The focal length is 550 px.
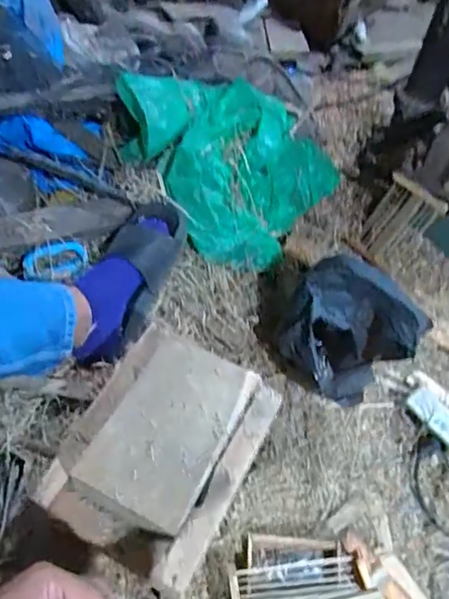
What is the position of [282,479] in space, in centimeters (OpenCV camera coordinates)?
(8.0, 24.9, 76.9)

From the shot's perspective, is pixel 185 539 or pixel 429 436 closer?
pixel 185 539

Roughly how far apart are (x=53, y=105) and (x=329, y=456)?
685 millimetres

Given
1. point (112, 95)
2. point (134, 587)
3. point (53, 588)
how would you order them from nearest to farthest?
point (53, 588), point (134, 587), point (112, 95)

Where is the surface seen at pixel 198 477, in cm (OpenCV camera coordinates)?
(-2.6, 18.0, 56.0)

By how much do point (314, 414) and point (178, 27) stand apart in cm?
94.9

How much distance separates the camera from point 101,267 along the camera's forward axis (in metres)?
0.847

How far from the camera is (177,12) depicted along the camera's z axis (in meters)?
1.444

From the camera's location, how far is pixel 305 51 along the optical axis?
151.7cm

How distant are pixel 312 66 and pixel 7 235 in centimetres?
97.3

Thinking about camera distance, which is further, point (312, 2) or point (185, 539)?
point (312, 2)

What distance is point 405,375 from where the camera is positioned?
2.958ft

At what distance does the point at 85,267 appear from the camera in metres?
0.907

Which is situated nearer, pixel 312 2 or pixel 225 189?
pixel 225 189

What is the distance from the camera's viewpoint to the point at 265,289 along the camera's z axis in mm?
950

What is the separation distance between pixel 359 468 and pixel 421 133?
0.608 metres

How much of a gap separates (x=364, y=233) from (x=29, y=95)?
24.03 inches

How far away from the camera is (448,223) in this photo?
954mm

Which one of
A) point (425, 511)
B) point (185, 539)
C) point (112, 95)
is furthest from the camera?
point (112, 95)

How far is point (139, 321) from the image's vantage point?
0.820 metres

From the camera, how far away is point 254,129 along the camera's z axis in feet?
3.147

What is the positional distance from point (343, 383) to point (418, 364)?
0.186 metres

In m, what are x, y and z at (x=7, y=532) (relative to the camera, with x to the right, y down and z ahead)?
(-0.274, 0.294, 0.686)
